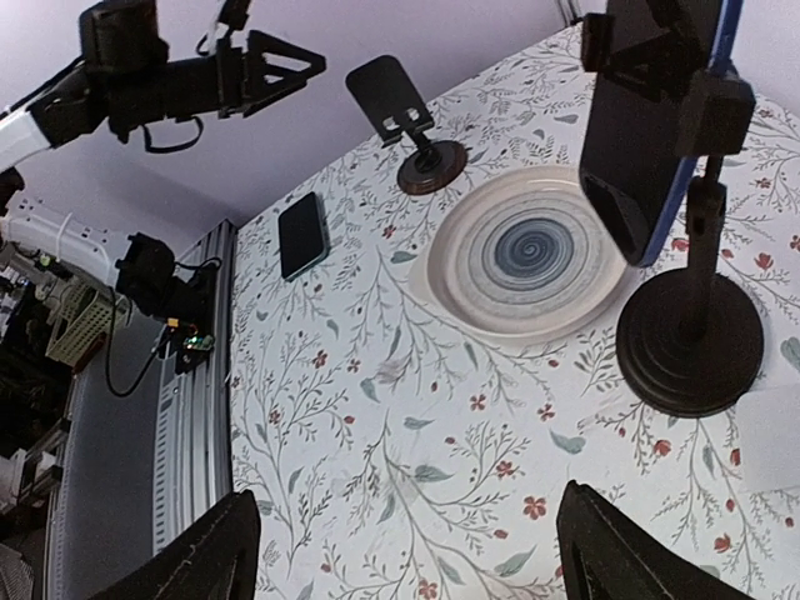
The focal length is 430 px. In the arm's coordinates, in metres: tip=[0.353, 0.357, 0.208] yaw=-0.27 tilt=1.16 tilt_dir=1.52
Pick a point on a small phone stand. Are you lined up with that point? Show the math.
Small phone stand: at (381, 88)
Where the gripper would land, going straight down: (548, 545)
Gap right in the picture ≈ -0.056 m
Gap up in the picture ≈ 0.431 m
Picture right, in the arm's axes = (cos(yaw), sin(yaw)) = (cos(-0.27), sin(-0.27)) = (0.964, -0.267)
Picture up, in the arm's axes = (-sin(yaw), cos(yaw)) = (0.267, 0.964)
Move = gap right · picture right + gap up · picture up = -0.056 · (0.964, -0.267) + 0.431 · (0.267, 0.964) = (0.061, 0.430) m
Target = tip + move = (0.353, 0.357) + (0.061, 0.430) = (0.414, 0.787) m
Distance to move = √(0.061² + 0.430²) = 0.434 m
Lined up (within 0.02 m)? 0.434 ≥ 0.02, so no
